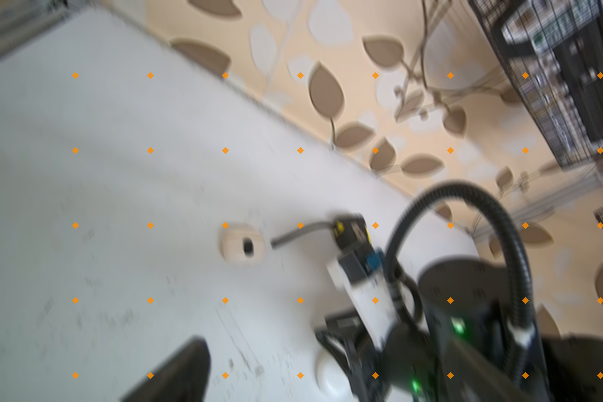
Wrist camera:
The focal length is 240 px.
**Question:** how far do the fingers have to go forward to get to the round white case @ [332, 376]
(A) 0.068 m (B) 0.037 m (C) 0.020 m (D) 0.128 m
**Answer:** (D)

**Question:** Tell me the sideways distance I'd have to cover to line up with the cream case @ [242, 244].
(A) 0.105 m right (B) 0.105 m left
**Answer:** (B)

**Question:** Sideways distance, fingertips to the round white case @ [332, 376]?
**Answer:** 0.008 m right

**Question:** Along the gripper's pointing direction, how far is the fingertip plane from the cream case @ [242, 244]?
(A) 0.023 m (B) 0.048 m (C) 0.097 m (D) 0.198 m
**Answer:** (D)

